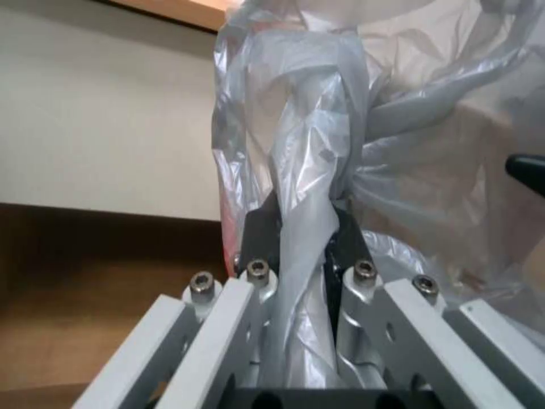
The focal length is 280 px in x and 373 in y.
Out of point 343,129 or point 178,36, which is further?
point 178,36

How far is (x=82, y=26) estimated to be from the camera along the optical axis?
0.676ft

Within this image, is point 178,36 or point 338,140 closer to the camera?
point 338,140

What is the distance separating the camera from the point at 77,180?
0.232 metres

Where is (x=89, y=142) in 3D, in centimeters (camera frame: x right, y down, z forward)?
(-15.6, -4.0, 23.5)

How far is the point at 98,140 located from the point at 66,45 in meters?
0.057

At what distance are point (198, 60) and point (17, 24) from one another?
12.5 centimetres

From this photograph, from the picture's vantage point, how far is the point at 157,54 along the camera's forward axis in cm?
22.7

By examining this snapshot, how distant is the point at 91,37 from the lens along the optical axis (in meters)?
0.211

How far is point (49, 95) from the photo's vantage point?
0.225m

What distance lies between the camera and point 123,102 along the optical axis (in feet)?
0.776

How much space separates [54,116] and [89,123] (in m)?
0.027

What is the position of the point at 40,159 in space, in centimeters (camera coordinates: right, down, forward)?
(-19.6, -2.9, 23.0)

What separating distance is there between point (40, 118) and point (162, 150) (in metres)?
0.096

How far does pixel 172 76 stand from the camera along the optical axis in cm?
23.8

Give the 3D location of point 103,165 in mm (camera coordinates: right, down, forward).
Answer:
(-146, -26, 237)

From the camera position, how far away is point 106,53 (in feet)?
0.717

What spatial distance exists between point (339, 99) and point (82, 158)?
0.730 ft

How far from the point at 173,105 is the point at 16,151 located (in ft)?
0.429

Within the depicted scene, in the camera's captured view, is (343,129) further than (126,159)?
No

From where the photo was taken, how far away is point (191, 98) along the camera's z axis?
0.822 ft
